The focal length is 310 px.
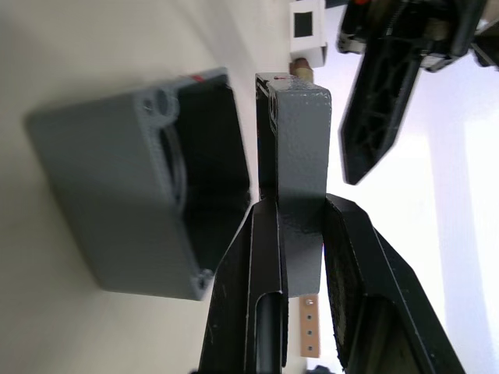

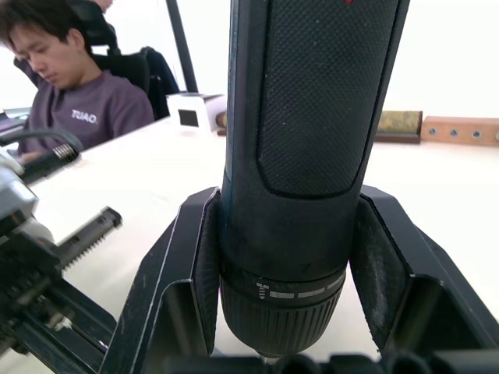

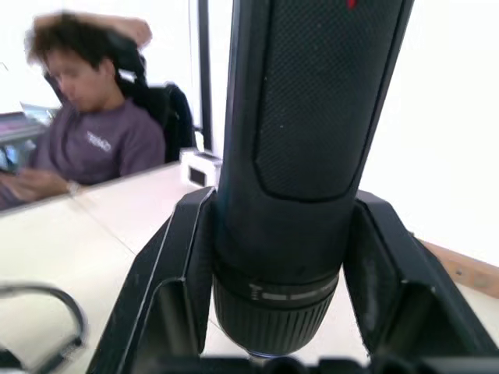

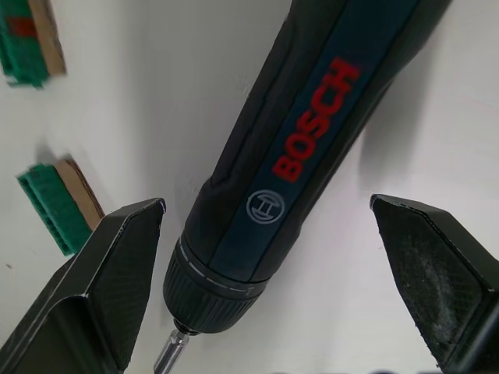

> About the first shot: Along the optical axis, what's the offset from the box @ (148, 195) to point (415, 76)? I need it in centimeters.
Approx. 6.0cm
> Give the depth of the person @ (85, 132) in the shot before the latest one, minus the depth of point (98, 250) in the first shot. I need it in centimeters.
84.8cm
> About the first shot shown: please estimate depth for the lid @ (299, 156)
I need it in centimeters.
Approx. 8.8cm
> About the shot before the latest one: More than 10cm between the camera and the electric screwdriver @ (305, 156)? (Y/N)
N
